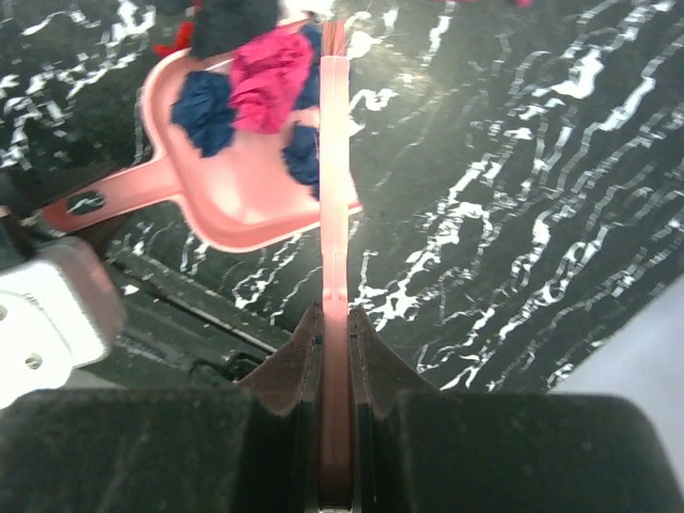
What distance is the spot at pixel 599,47 from the camera at?
A. 1.347 m
B. 0.532 m
C. 0.334 m
D. 0.846 m
Answer:
C. 0.334 m
Which is nearest the camera out of the spot at pixel 223,220 and the spot at pixel 30,348?
A. the spot at pixel 223,220
B. the spot at pixel 30,348
Answer:
B. the spot at pixel 30,348
Which is closer: the spot at pixel 464,121, the spot at pixel 526,355?
A. the spot at pixel 464,121
B. the spot at pixel 526,355
Answer:
A. the spot at pixel 464,121
How long would a straight line from the spot at pixel 529,374 to the spot at pixel 95,53 be?
A. 0.530 m
B. 0.258 m
Answer:
A. 0.530 m
Distance of the spot at pixel 529,374 from the lens?
A. 0.270 m
B. 0.496 m
Answer:
B. 0.496 m
How far is the spot at pixel 95,53 from where the picture was taken?
A. 1.133 m
B. 0.301 m
C. 2.200 m
D. 0.584 m
Answer:
B. 0.301 m
